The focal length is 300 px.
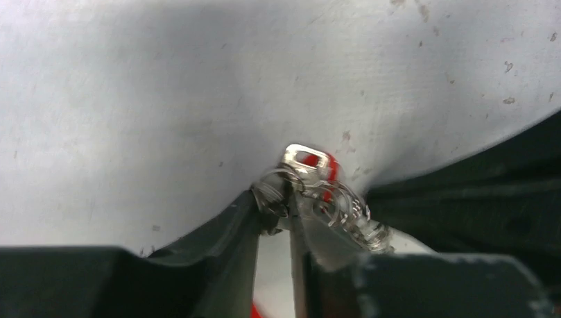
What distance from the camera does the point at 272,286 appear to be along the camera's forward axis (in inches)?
7.03

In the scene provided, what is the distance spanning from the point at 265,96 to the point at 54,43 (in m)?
0.08

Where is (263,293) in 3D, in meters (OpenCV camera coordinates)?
(-0.010, 0.080, 0.178)

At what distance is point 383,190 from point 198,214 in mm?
99

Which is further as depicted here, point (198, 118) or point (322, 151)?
point (322, 151)

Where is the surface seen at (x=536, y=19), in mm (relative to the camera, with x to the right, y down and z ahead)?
(151, -82, 175)

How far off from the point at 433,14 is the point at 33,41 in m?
0.17

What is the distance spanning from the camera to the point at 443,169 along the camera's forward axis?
0.463ft

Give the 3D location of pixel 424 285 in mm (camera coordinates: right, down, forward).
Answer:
(15, 13, 31)

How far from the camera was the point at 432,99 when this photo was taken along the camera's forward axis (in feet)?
0.56

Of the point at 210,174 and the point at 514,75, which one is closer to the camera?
the point at 210,174

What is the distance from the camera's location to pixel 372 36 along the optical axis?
0.467ft

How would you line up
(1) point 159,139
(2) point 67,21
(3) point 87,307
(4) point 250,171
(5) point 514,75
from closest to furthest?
(3) point 87,307 → (2) point 67,21 → (1) point 159,139 → (4) point 250,171 → (5) point 514,75

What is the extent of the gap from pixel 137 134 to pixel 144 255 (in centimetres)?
6.0

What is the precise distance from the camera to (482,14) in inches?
6.31

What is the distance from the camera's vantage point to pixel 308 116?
14.6 cm

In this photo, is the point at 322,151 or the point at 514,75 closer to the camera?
the point at 322,151

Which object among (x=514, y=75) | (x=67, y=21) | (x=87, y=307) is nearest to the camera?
(x=87, y=307)

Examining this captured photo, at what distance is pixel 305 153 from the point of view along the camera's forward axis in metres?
0.15

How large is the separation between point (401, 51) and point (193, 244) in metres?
0.13

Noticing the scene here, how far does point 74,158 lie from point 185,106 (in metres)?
0.05

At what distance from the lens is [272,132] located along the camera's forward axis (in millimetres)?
142

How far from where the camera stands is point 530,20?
17.4cm
